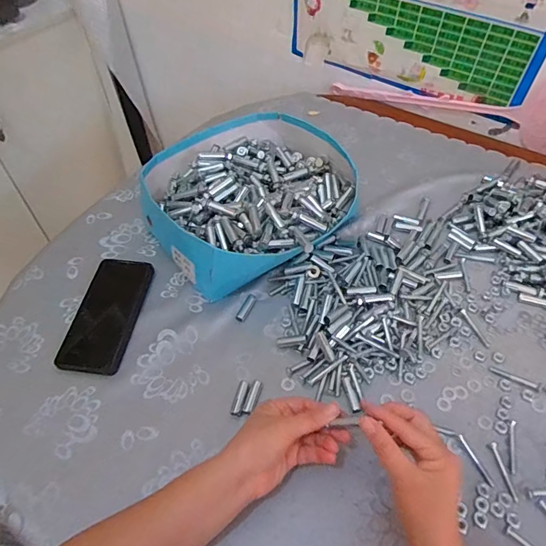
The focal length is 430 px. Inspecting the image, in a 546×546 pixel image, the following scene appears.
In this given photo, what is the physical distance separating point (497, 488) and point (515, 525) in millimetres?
33

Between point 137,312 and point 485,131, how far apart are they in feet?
2.346

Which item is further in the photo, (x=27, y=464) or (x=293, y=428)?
(x=27, y=464)

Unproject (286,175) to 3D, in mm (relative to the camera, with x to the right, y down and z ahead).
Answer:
(20, -146, 645)

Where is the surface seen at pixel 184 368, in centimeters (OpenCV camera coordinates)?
(-10.7, 11.5, 52.0)

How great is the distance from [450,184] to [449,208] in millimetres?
59

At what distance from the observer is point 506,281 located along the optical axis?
59.2cm

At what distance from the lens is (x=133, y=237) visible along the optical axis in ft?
2.168

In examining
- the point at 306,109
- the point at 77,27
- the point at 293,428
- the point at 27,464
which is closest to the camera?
the point at 293,428

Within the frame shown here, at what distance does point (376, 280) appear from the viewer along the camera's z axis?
0.586 metres

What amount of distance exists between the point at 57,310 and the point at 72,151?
827 mm

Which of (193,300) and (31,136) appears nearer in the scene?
(193,300)

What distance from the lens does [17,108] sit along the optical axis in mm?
1092

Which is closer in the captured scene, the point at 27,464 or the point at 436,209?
the point at 27,464

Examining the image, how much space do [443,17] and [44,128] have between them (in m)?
0.997

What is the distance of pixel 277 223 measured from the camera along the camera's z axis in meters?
0.541

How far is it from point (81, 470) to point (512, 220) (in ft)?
2.098

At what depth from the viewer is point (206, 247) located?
0.531 metres

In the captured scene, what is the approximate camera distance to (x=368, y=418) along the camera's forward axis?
39.2 cm

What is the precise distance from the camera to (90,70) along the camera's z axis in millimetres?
1176

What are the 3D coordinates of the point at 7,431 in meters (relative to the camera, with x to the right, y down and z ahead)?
(-0.291, 0.174, 0.475)

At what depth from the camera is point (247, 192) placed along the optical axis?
2.031 ft

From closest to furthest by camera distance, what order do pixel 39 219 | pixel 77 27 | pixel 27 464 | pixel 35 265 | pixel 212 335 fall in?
pixel 27 464
pixel 212 335
pixel 35 265
pixel 77 27
pixel 39 219
